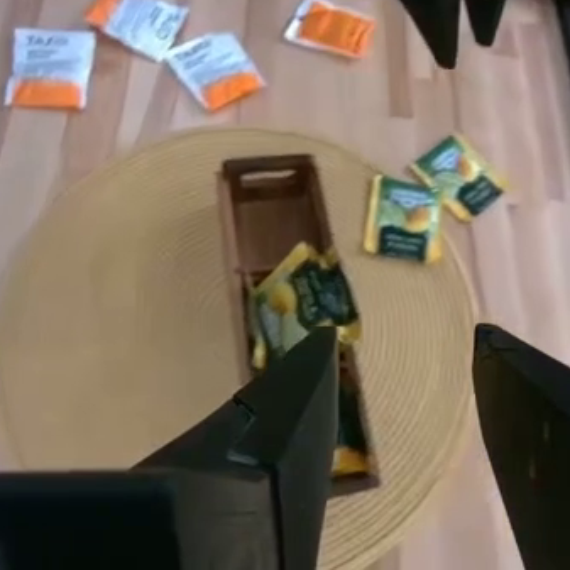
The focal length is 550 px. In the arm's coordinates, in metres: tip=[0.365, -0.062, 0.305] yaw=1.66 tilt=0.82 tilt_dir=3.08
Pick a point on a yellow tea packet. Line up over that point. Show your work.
Yellow tea packet: pixel (403, 212)
Where the gripper would land: (309, 476)
Offset right in the picture ~ 0.072 m
Offset up in the picture ~ 0.217 m
Picture right, in the arm's axes = (cos(yaw), sin(yaw)) = (cos(1.66), sin(1.66)) = (-0.089, 0.996)
Picture up, in the arm's axes = (-sin(yaw), cos(yaw)) = (-0.996, -0.089)
Move = offset right * picture right + offset up * picture up = 0.072 * (-0.089, 0.996) + 0.217 * (-0.996, -0.089) = (-0.223, 0.052) m
Target = tip + move = (0.365, -0.062) + (-0.223, 0.052) = (0.142, -0.010) m
Distance to move = sqrt((-0.223)**2 + 0.052**2) = 0.229 m
Lined up to begin with (within 0.02 m)? 0.229 >= 0.02, so no
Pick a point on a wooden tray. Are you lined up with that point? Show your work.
Wooden tray: pixel (271, 203)
Where the gripper would land: (309, 476)
Offset right in the picture ~ -0.042 m
Offset up in the picture ~ 0.210 m
Picture right, in the arm's axes = (cos(yaw), sin(yaw)) = (cos(1.66), sin(1.66)) = (-0.089, 0.996)
Picture up, in the arm's axes = (-sin(yaw), cos(yaw)) = (-0.996, -0.089)
Move = offset right * picture right + offset up * picture up = -0.042 * (-0.089, 0.996) + 0.210 * (-0.996, -0.089) = (-0.205, -0.061) m
Target = tip + move = (0.365, -0.062) + (-0.205, -0.061) = (0.160, -0.123) m
Distance to move = sqrt((-0.205)**2 + (-0.061)**2) = 0.214 m
Lined up (within 0.02 m)? 0.214 >= 0.02, so no
